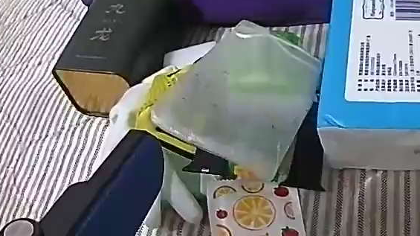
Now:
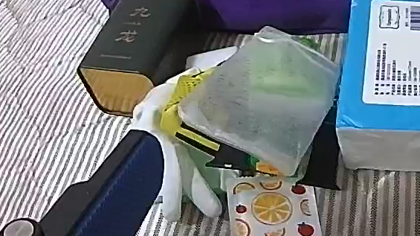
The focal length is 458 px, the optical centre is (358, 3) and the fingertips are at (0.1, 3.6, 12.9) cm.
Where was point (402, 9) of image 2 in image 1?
out of view
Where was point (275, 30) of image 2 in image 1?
[252, 25]
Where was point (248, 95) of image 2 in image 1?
[225, 95]
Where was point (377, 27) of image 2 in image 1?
[360, 18]
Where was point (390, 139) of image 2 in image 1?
[376, 138]
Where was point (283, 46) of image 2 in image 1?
[261, 41]
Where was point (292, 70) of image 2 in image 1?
[271, 67]
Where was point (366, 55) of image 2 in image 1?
[349, 48]
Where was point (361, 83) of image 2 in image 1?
[344, 78]
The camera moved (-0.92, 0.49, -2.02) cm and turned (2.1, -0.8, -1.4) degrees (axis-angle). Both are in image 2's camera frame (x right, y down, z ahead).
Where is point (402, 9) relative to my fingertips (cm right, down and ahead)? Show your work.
Match in image 1: out of view, so can't triangulate
Estimated depth ≈ 38.8 cm
Right of the camera = (x - centre x) * depth / focal length = (402 - 358) * 38.8 / 458 = 3.7 cm
Down from the camera = (y - centre y) * depth / focal length = (9 - 3) * 38.8 / 458 = 0.5 cm
Offset = (right, down, depth) - fingertips = (3.7, 0.5, 38.8) - (0.1, 3.6, 12.9) = (3.6, -3.1, 25.9) cm
Would the fingertips close on that exact spot? no
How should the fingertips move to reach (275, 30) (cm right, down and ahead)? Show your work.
Match in image 1: (252, 25)
Lens distortion: too large to triangulate
Estimated depth ≈ 35.1 cm
Right of the camera = (x - centre x) * depth / focal length = (275 - 358) * 35.1 / 458 = -6.4 cm
Down from the camera = (y - centre y) * depth / focal length = (30 - 3) * 35.1 / 458 = 2.1 cm
Offset = (right, down, depth) - fingertips = (-6.4, 2.1, 35.1) - (0.1, 3.6, 12.9) = (-6.5, -1.5, 22.2) cm
Would the fingertips close on that exact spot? no
